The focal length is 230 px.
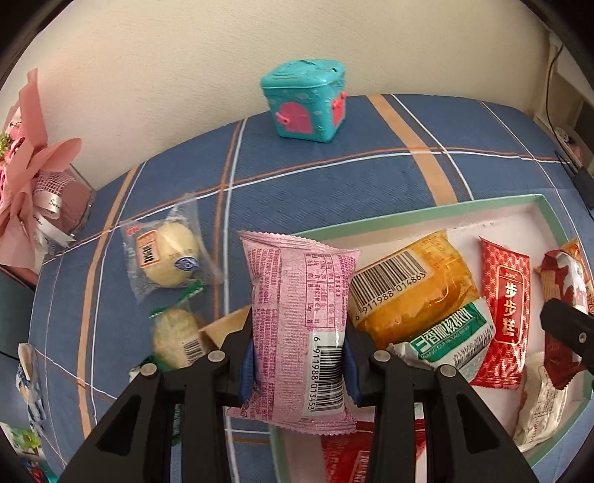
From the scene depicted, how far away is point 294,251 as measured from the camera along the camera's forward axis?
0.329ft

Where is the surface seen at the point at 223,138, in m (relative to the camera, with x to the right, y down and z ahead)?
(-0.103, -0.165, 0.283)

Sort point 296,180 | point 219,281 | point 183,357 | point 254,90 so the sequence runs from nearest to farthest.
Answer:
point 183,357 < point 219,281 < point 296,180 < point 254,90

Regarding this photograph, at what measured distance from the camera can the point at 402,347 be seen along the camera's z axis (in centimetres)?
8.4

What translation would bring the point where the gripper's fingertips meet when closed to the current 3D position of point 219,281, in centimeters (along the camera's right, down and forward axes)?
(-6.3, -1.3, 4.9)

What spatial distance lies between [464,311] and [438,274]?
0.026 m

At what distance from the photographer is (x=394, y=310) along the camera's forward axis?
0.324ft

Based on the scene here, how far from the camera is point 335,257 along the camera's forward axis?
0.333 feet

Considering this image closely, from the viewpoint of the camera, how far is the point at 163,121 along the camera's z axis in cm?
30.5

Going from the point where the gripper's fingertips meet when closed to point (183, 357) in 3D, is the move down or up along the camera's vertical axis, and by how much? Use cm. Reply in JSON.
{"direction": "down", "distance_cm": 4.0}

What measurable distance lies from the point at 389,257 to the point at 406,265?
0.011m

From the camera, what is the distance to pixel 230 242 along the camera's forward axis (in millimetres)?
193

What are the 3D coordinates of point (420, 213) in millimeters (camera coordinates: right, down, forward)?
(89, -30, 143)

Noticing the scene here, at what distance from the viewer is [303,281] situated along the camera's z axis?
0.093 m

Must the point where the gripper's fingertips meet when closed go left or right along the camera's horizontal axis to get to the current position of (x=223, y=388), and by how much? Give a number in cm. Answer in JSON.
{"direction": "left", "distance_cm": 2.4}

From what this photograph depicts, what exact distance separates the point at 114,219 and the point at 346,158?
1.114 ft

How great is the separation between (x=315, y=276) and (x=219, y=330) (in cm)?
7.1

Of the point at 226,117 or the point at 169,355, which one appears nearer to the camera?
the point at 169,355

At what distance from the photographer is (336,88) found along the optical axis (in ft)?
0.622

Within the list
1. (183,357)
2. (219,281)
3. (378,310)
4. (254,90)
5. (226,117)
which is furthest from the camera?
(226,117)

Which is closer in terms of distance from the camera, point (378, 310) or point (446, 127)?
point (378, 310)

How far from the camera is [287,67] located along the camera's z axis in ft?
0.616

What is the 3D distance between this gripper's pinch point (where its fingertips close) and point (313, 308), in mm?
44

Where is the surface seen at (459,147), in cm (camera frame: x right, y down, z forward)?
(19.0, -12.5, 19.3)

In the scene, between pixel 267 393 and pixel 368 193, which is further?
pixel 368 193

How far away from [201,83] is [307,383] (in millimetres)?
408
